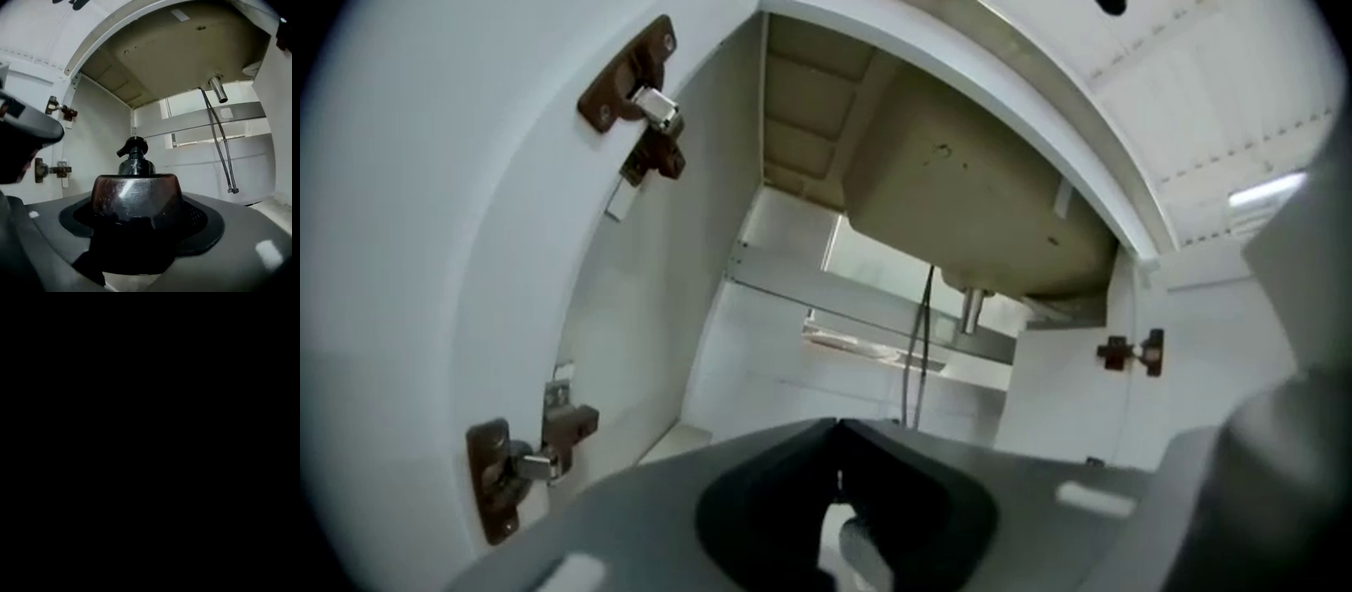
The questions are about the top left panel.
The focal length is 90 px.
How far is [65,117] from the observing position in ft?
0.676

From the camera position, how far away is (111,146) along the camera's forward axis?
382 millimetres

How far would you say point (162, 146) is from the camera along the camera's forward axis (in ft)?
1.566

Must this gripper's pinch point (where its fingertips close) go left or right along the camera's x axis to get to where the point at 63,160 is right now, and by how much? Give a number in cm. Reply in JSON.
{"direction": "left", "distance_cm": 23.1}

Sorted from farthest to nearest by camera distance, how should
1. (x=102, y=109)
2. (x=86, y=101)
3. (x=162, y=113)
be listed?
(x=162, y=113)
(x=102, y=109)
(x=86, y=101)

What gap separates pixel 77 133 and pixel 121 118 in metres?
0.272

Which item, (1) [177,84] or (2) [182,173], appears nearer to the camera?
(1) [177,84]

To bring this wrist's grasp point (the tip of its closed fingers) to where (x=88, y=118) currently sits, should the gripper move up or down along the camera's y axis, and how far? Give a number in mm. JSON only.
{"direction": "up", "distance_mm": 165}

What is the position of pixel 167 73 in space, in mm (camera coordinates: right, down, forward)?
(77, -247, 241)

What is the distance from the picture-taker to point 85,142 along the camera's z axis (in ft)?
0.889

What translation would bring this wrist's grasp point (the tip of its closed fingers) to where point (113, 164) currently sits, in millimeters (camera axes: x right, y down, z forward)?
(-135, 32, 271)

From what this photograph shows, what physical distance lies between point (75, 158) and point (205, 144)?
54.8 cm

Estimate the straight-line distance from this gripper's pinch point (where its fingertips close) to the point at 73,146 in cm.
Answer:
26.0

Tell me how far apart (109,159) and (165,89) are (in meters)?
0.387

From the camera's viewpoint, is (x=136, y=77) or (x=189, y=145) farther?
(x=189, y=145)

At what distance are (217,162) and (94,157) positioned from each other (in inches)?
21.37

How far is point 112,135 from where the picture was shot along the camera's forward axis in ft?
1.290

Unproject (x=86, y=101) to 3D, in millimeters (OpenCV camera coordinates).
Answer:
(-239, -182, 281)

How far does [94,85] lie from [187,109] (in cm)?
49.2

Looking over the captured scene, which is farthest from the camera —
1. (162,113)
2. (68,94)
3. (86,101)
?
(162,113)

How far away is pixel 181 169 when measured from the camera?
1.384 feet

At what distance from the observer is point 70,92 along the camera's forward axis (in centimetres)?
21.6

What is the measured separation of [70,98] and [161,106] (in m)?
0.475

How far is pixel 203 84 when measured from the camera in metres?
0.255

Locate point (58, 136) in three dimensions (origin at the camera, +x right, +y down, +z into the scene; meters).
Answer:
(-0.120, -0.013, 0.085)

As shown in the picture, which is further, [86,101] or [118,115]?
[118,115]

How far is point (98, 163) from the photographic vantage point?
0.310 m
